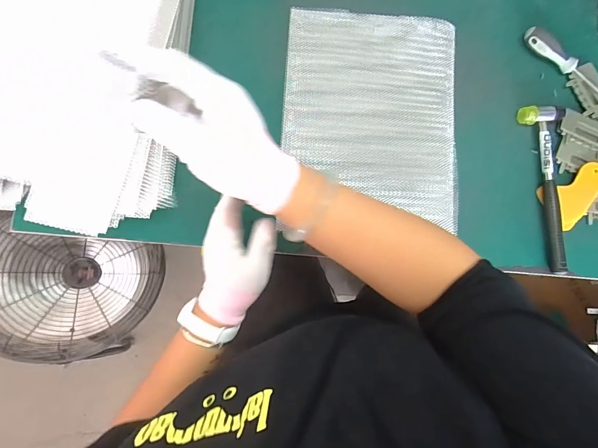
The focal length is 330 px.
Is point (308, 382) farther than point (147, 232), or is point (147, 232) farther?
point (147, 232)

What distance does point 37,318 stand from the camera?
85.3cm

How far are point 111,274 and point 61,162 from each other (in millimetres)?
539

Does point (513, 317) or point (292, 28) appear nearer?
point (513, 317)

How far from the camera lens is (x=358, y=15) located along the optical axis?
478 millimetres

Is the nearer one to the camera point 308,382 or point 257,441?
point 257,441

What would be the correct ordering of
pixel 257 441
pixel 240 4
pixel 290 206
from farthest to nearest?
1. pixel 240 4
2. pixel 290 206
3. pixel 257 441

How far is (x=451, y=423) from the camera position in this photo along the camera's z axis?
20.9cm

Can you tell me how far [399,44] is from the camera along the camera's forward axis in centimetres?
48.4

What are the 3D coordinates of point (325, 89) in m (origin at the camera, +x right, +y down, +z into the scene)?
(0.042, -0.197, 0.488)

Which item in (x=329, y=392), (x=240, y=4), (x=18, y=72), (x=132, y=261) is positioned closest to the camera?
(x=329, y=392)

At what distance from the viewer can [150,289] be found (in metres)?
1.055

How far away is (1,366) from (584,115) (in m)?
1.855

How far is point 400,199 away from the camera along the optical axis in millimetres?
472

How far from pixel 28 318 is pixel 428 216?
92.9 centimetres

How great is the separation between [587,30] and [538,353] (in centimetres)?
55.3

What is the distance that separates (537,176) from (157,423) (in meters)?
0.545

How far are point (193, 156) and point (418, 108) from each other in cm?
36.0

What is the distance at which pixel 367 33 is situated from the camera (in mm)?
481

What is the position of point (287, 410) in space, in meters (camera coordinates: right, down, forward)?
(-0.007, 0.134, 0.243)

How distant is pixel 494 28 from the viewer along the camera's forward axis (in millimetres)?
501

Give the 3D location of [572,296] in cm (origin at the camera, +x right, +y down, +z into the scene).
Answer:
(88.5, 23.2, 100.3)

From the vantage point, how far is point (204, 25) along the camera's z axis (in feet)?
1.650
